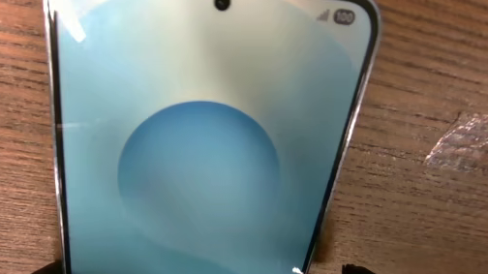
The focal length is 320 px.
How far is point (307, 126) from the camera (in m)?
0.081
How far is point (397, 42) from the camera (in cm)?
7.8
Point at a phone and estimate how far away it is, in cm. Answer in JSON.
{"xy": [208, 81], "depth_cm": 7.3}
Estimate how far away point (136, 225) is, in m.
0.086
